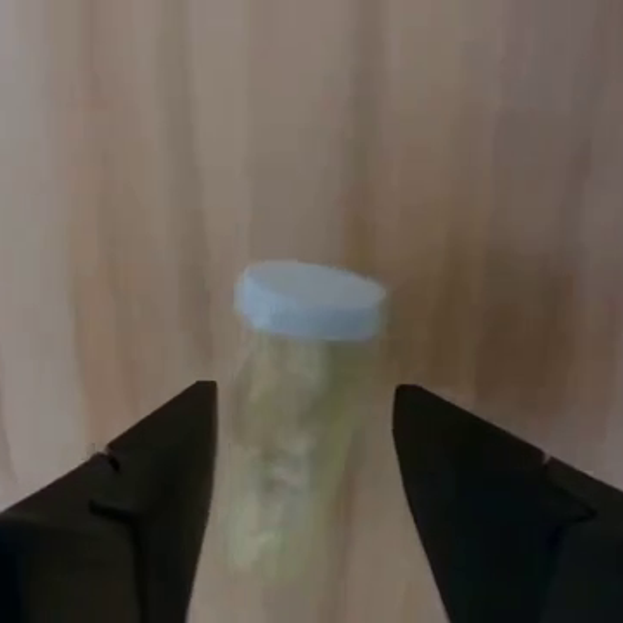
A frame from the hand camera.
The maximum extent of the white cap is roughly 1.1 inches.
